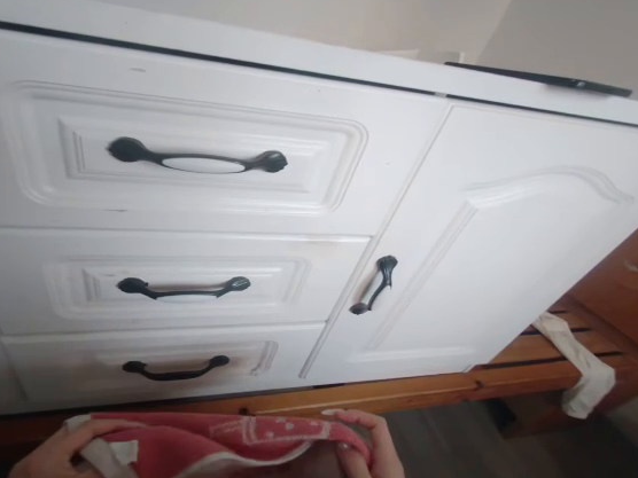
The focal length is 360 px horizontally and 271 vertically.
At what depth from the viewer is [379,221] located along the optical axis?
399 mm

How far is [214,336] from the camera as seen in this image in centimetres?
50.4

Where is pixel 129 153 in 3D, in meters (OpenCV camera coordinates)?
(-0.144, -0.086, 0.250)

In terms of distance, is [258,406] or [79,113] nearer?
[79,113]

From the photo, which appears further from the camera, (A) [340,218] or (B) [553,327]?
(B) [553,327]

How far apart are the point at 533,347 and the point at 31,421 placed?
1.12 metres

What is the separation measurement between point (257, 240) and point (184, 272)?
9.8 centimetres

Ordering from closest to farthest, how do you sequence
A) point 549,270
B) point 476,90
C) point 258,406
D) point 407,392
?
point 476,90 < point 549,270 < point 258,406 < point 407,392

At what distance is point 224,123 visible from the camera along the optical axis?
0.862 feet

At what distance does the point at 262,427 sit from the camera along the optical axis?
374 millimetres

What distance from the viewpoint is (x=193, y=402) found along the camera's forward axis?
2.311ft

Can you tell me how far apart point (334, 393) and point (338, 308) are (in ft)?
1.28

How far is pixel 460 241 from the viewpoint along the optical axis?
47.1 centimetres

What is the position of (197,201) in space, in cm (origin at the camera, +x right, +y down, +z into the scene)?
(-11.1, -4.6, 31.4)

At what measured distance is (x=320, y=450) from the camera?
1.264 feet

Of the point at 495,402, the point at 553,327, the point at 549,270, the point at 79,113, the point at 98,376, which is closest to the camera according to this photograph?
the point at 79,113

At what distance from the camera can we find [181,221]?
1.076 ft

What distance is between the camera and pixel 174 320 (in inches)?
18.01

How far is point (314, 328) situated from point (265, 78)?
1.473ft

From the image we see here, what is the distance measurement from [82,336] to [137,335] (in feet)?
0.21

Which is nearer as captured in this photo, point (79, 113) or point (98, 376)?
point (79, 113)

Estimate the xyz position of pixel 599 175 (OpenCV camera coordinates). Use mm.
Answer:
(323, -101, 436)

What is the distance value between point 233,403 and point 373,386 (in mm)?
297
